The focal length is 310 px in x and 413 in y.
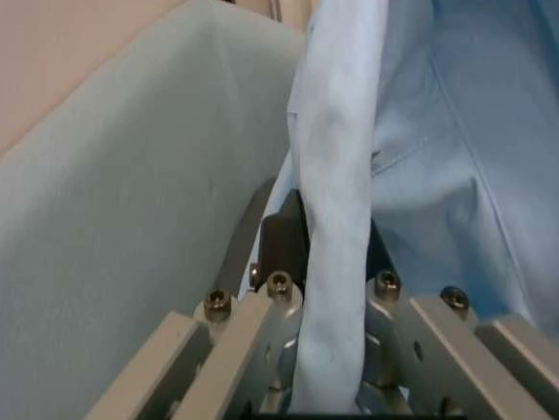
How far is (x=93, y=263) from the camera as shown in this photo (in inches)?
17.86

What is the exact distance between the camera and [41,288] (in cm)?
38.9

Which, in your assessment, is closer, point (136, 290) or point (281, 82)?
point (136, 290)

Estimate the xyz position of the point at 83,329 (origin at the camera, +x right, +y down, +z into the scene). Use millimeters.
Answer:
(-283, 129, 445)

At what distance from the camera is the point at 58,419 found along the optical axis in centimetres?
41.3

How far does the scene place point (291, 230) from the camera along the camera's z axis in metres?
0.120

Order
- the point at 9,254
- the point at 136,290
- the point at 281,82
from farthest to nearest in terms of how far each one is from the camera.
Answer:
the point at 281,82
the point at 136,290
the point at 9,254

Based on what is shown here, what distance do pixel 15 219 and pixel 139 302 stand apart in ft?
0.687

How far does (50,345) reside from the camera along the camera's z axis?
403 mm

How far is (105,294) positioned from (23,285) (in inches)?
4.49

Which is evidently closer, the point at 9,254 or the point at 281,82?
the point at 9,254

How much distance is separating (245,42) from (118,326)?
511mm

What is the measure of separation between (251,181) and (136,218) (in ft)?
1.279

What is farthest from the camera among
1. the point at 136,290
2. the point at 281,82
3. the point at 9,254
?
the point at 281,82

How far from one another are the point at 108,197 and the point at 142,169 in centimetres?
7.4

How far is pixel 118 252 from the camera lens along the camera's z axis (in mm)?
493

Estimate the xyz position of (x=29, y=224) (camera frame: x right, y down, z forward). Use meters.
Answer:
(-0.307, 0.013, 0.378)

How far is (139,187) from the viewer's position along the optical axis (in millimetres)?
524

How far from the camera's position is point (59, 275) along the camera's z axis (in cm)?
41.0

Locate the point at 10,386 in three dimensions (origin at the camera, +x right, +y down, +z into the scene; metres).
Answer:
(-0.317, 0.155, 0.363)

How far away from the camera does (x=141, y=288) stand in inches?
21.00

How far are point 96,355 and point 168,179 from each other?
0.249 metres
